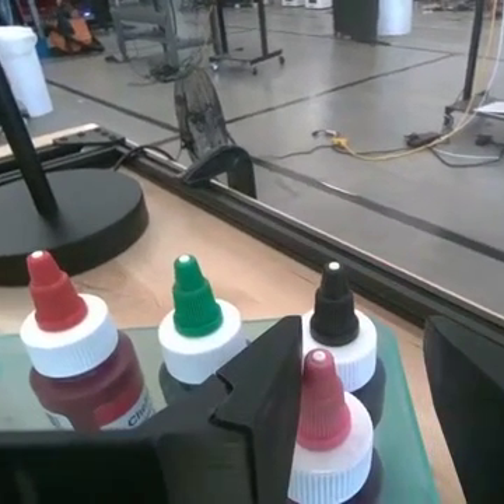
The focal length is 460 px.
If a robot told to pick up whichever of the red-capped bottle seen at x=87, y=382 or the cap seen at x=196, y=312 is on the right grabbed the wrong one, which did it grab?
The red-capped bottle
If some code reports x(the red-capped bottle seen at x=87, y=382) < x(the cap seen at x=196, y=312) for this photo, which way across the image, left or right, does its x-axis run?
Right
